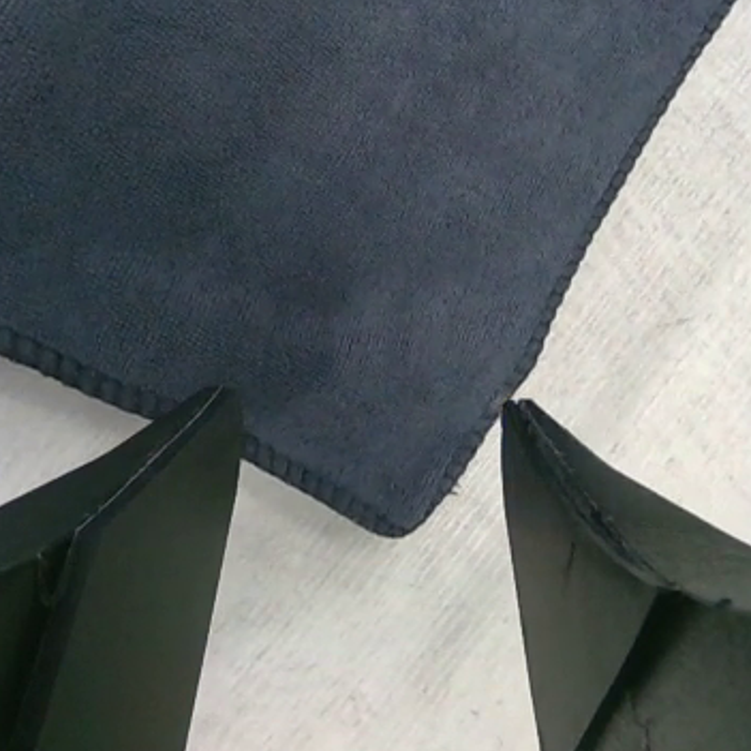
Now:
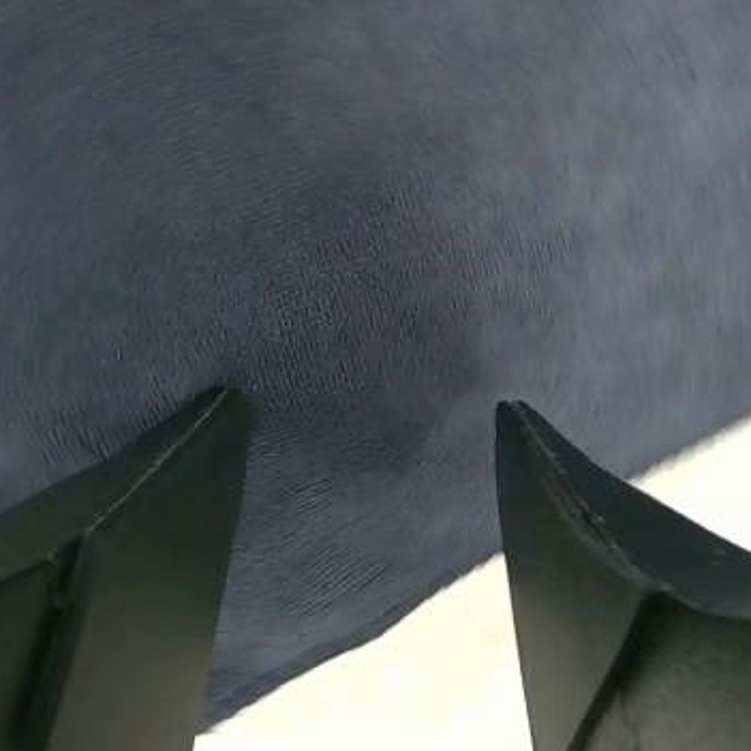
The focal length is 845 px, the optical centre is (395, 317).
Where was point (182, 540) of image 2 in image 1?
on the gripper
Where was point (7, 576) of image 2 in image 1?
on the gripper
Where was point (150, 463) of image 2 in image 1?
on the gripper
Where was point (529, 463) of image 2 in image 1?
on the gripper
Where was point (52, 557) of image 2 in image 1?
on the gripper
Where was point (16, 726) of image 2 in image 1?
on the gripper
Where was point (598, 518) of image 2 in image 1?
on the gripper
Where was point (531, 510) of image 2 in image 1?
on the gripper
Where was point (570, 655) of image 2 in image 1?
on the gripper
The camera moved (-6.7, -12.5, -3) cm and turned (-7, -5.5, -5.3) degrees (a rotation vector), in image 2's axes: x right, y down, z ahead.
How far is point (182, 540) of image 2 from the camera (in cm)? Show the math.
Same point in image 1: it moves with the camera, so can't triangulate
Depth by eye ≈ 11.2 cm
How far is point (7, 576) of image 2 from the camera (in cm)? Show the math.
Same point in image 1: it moves with the camera, so can't triangulate
Depth by eye ≈ 6.9 cm
